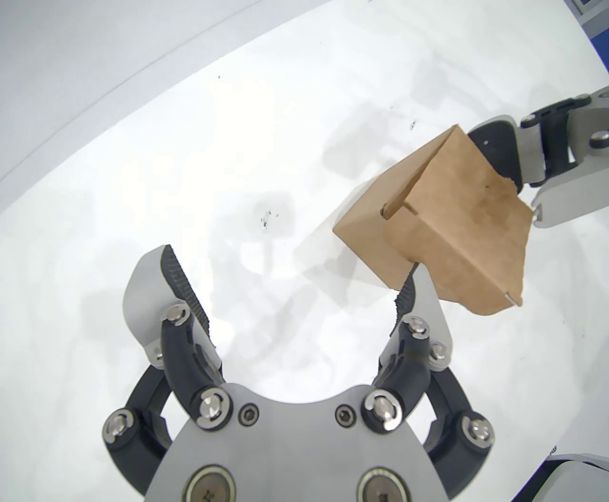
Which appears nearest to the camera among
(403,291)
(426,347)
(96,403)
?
(426,347)

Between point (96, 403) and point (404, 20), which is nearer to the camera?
point (96, 403)

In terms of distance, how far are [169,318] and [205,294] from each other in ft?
0.37

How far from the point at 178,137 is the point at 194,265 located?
10.5cm

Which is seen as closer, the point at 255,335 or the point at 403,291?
the point at 403,291

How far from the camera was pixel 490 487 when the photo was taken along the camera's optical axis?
0.756 feet

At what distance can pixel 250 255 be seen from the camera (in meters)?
0.19

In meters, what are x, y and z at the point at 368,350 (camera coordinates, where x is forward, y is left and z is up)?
(0.206, -0.066, -0.085)

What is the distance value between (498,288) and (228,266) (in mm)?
176

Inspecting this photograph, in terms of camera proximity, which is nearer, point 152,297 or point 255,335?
point 152,297

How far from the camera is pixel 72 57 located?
694 millimetres

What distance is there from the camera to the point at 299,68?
20.1 cm

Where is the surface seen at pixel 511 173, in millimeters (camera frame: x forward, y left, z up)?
(145, -145, 57)

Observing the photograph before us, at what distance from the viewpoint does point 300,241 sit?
0.648 ft

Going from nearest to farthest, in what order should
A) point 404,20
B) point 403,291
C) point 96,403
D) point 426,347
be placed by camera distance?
point 426,347, point 403,291, point 96,403, point 404,20

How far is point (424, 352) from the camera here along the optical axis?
73 mm

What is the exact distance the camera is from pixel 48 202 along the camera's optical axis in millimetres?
163

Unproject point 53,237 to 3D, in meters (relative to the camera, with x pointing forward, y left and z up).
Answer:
(0.163, 0.188, 0.015)

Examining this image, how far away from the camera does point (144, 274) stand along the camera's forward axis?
0.08 metres

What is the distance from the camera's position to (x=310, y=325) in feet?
0.65

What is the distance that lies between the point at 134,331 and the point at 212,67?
220 mm

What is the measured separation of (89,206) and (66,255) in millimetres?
42

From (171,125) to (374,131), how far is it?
180 mm
